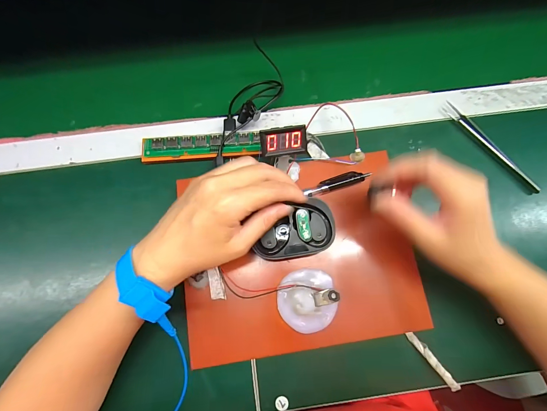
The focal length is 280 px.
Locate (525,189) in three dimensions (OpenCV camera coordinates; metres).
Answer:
(0.301, -0.020, 0.334)

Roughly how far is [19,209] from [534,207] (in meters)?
0.610

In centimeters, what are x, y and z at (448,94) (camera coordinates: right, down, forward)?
(22.5, -14.3, 36.1)

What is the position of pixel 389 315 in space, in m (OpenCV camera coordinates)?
(0.127, 0.120, 0.306)

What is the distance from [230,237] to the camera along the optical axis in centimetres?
23.2

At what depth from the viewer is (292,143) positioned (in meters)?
0.292

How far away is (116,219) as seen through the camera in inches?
13.40

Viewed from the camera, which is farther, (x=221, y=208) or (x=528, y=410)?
(x=528, y=410)

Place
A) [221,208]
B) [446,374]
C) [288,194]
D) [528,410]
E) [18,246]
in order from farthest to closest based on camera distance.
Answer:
[528,410]
[18,246]
[446,374]
[288,194]
[221,208]

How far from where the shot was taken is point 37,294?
0.309m

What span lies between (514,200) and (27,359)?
0.524 meters

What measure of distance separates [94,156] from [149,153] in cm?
7.6

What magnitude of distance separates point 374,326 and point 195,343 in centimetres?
19.4

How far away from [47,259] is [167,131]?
20.2cm

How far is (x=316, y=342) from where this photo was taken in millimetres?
319

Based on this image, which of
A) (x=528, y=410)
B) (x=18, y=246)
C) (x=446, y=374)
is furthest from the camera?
(x=528, y=410)

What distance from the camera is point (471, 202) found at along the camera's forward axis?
0.210m

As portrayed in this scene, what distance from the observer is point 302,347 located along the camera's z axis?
313 millimetres

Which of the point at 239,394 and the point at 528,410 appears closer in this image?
the point at 239,394

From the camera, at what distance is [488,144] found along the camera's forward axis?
13.38 inches

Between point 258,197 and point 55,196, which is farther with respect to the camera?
point 55,196

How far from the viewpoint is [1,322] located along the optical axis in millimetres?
299

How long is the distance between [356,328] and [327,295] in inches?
2.90
